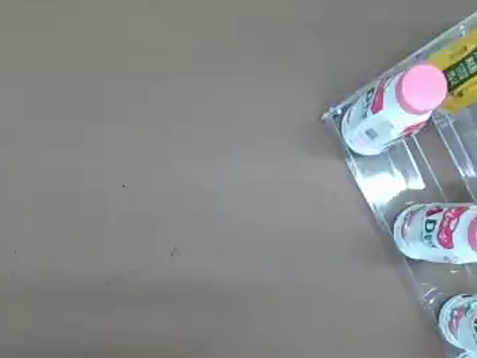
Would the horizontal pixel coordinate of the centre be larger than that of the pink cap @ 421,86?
no

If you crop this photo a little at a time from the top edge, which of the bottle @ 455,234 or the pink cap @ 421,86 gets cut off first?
the pink cap

